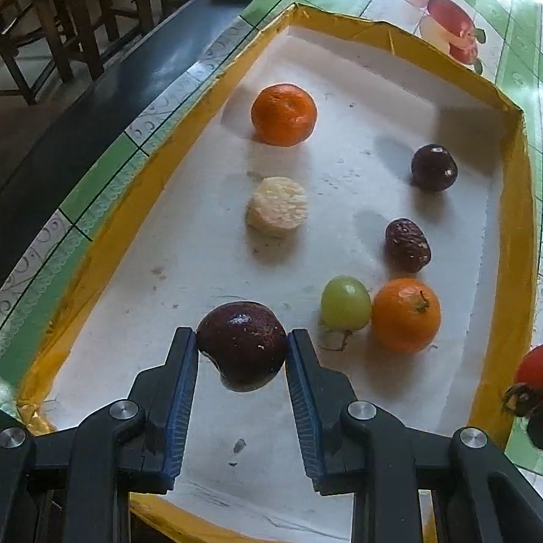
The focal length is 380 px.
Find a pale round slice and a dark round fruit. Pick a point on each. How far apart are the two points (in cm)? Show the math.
Pale round slice: pixel (280, 204), depth ~ 18.7 cm
Dark round fruit: pixel (239, 336), depth ~ 11.2 cm
Offset across the image ~ 5.3 cm
Depth offset = 18.7 - 11.2 = 7.5 cm
Distance = sqrt(offset across the image**2 + depth offset**2) = sqrt(5.3**2 + 7.5**2) = 9.2 cm
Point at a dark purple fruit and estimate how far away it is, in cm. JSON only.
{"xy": [404, 245], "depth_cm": 18.2}
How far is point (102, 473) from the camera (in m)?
0.06
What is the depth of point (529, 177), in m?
0.18
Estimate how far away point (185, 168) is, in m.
0.20
